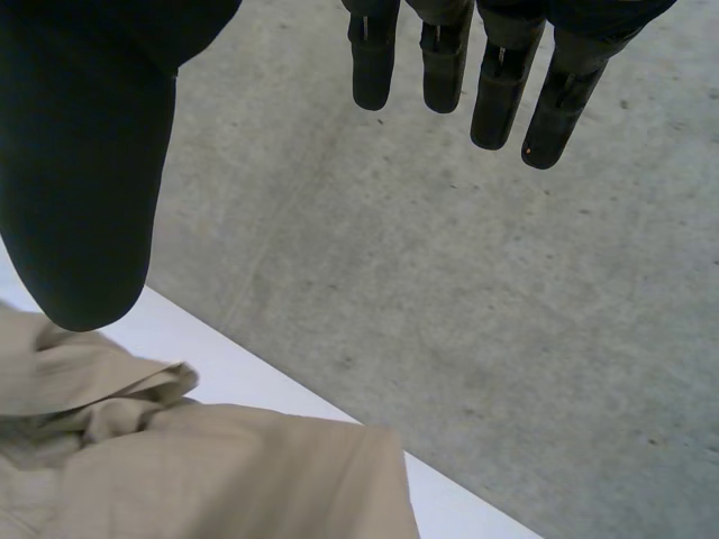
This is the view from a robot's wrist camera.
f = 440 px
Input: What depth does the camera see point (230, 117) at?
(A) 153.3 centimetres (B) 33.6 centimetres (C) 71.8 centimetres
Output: C
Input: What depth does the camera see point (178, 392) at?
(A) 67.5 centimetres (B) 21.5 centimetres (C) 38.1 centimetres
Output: C
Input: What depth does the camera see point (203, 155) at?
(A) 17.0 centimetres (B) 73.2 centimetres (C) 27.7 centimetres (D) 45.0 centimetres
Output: B
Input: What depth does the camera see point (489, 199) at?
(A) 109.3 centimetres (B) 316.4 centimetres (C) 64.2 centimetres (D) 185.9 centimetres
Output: C
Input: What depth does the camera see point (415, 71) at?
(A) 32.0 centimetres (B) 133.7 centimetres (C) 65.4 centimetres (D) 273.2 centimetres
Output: C
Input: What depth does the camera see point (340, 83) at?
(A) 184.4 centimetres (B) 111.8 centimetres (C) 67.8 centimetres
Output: C
